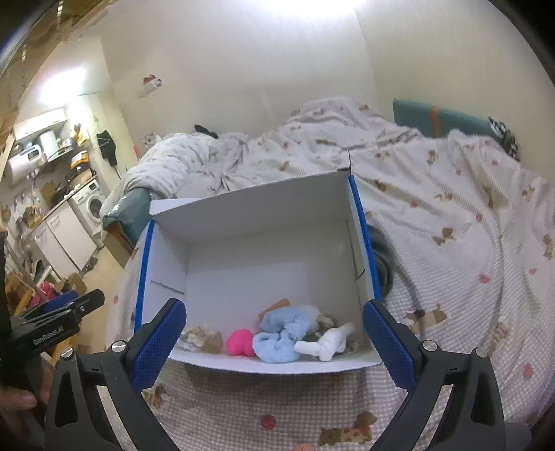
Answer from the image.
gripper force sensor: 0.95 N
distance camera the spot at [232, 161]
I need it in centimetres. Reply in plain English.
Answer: In this image, the depth of the spot at [232, 161] is roughly 108.3 cm.
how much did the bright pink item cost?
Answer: can't tell from a photo
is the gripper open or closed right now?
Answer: open
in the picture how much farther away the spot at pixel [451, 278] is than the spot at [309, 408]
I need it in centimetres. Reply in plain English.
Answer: The depth of the spot at pixel [451, 278] exceeds that of the spot at [309, 408] by 6.0 cm.
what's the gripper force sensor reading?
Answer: the gripper force sensor reads 0.95 N.
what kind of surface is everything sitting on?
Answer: it's all on a pale patterned fabric that looks like bedding.
